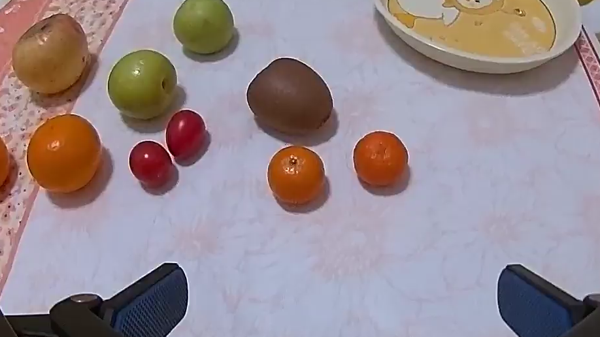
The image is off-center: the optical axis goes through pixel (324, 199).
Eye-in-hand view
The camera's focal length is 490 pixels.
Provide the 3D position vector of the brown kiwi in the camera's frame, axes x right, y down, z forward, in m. (-0.033, -0.036, 0.332)
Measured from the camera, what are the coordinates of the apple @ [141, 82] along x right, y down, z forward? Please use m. (-0.144, -0.051, 0.335)
